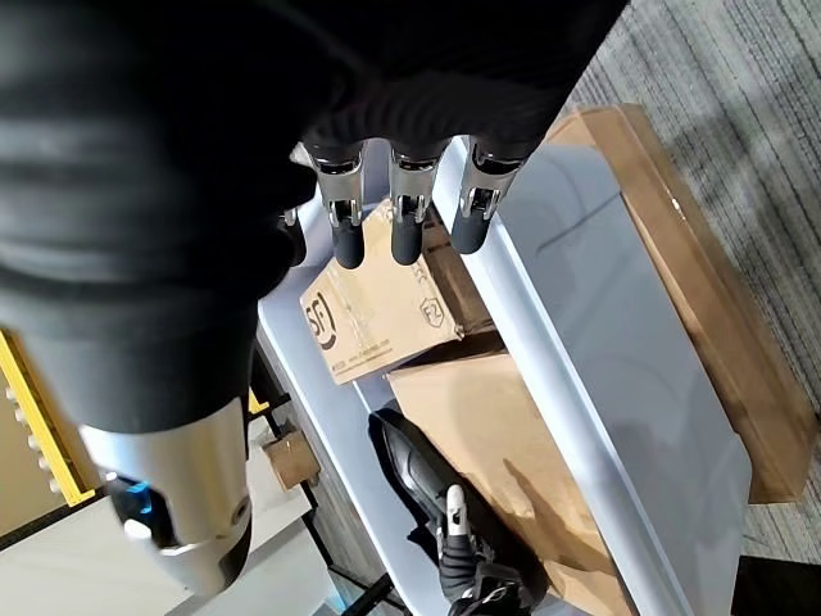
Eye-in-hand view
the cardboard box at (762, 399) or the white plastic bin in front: white plastic bin
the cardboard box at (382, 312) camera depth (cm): 38
